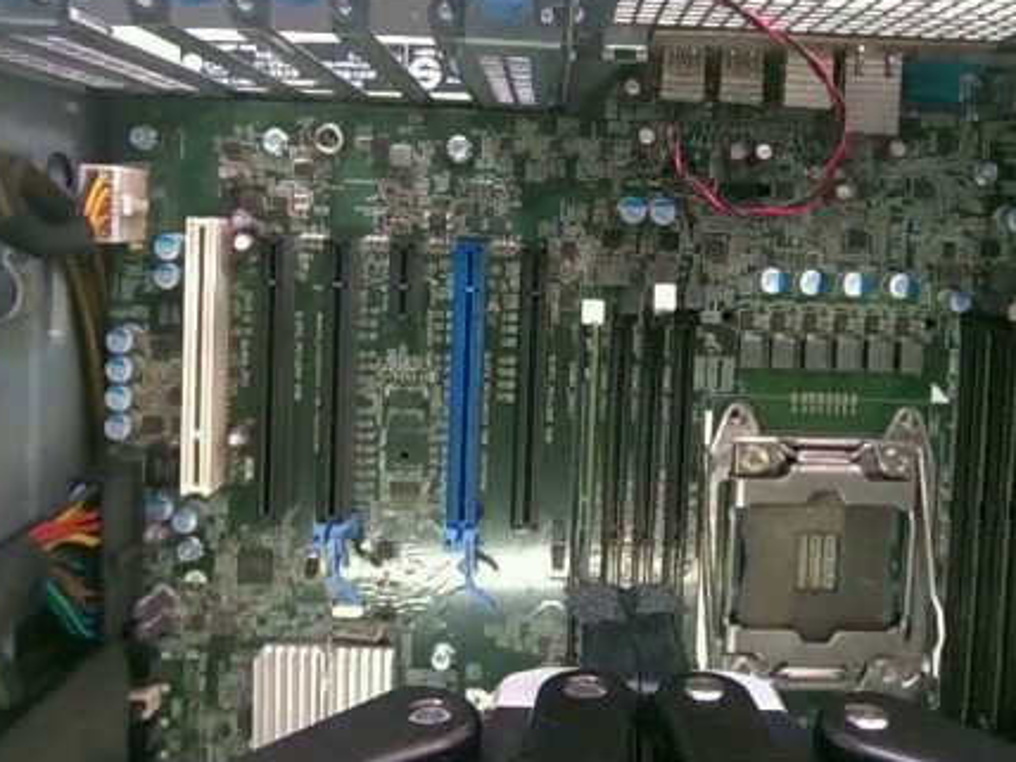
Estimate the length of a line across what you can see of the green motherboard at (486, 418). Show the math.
Real span ~ 27.3 cm
Edges: (125, 444), (961, 385)
Span in pixels = sqrt((961 - 125)**2 + (444 - 385)**2) = 838 px
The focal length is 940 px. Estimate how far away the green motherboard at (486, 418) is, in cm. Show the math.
Depth = focal length * real span / span in pixels = 940 * 27.3 / 838 = 30.6 cm
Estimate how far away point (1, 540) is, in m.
0.250
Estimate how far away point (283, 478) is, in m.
0.299
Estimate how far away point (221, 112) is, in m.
0.298
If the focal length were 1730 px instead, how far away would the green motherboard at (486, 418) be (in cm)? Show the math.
Depth = focal length * real span / span in pixels = 1730 * 27.3 / 838 = 56.4 cm
